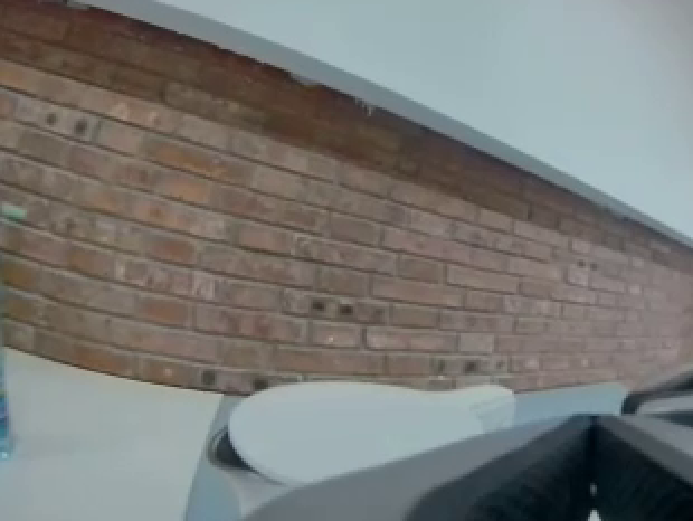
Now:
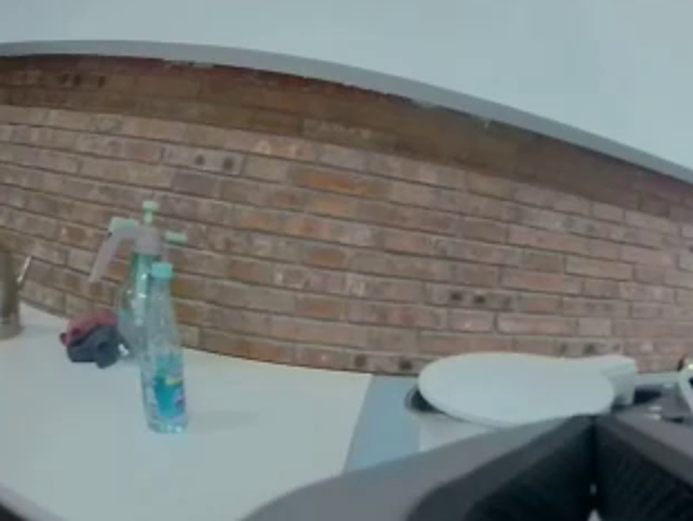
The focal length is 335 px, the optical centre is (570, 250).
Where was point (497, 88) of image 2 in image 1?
[387, 72]
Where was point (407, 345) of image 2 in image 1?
[262, 360]
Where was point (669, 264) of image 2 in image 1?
[557, 278]
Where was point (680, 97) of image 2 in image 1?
[580, 110]
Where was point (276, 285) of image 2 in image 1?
[117, 279]
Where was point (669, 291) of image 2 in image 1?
[556, 306]
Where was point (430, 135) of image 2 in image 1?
[306, 116]
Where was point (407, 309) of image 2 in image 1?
[262, 318]
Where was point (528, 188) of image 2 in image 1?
[410, 188]
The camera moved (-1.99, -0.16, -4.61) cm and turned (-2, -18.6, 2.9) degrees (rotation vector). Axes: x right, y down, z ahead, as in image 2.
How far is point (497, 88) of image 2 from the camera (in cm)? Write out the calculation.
In image 1: (387, 72)
Lens distortion: too large to triangulate
Estimated depth ≈ 73.2 cm
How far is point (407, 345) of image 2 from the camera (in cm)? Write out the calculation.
In image 1: (262, 360)
Lens distortion: too large to triangulate
Estimated depth ≈ 74.1 cm
